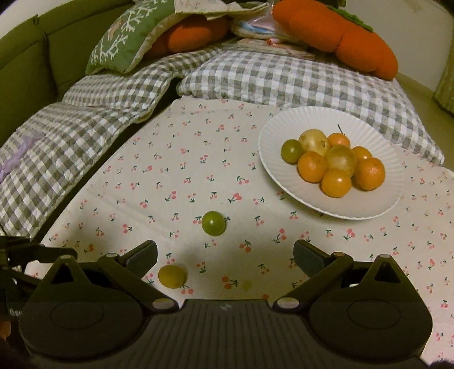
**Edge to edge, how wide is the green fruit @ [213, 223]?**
3.0 cm.

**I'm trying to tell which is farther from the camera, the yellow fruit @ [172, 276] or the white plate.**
The white plate.

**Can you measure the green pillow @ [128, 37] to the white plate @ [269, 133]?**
44.0 cm.

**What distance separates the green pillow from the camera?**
37.6 cm.

